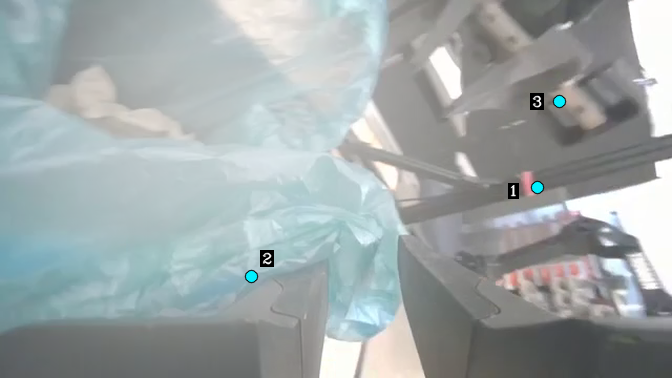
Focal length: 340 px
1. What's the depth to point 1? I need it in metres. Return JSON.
{"result_m": 0.635}
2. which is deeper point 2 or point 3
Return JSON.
{"result": "point 3"}
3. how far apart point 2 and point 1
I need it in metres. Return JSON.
{"result_m": 0.680}
